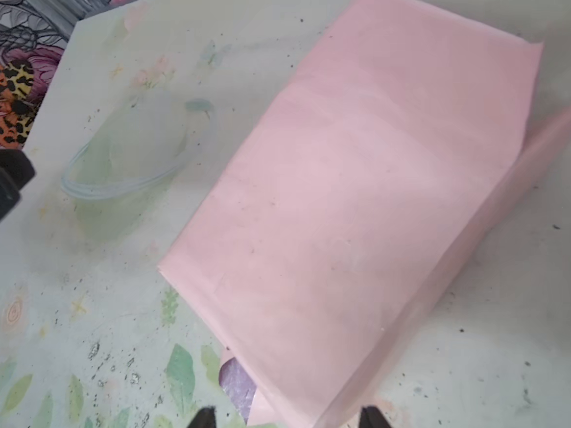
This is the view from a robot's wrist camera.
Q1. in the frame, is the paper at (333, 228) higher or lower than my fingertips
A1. The paper at (333, 228) is higher in the frame.

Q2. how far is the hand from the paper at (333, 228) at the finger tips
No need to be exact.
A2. Measured at the fingertips, my distance to the paper at (333, 228) is 9 cm.

